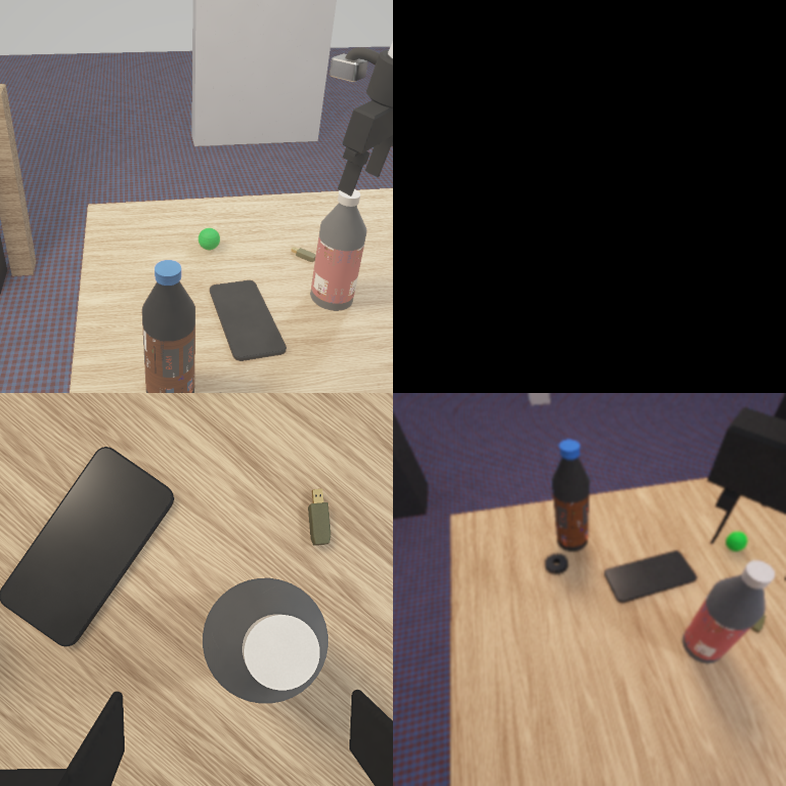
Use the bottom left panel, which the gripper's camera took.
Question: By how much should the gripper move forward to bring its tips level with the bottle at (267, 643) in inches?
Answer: ~1.3 inches

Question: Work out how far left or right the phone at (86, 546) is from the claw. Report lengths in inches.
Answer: left: 4.3 inches

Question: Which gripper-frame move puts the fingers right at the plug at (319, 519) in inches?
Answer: right: 3.3 inches, up: 3.0 inches and forward: 8.8 inches

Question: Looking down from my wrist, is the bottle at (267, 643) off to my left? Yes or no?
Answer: no

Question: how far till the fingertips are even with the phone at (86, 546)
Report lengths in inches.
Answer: ~9.0 inches

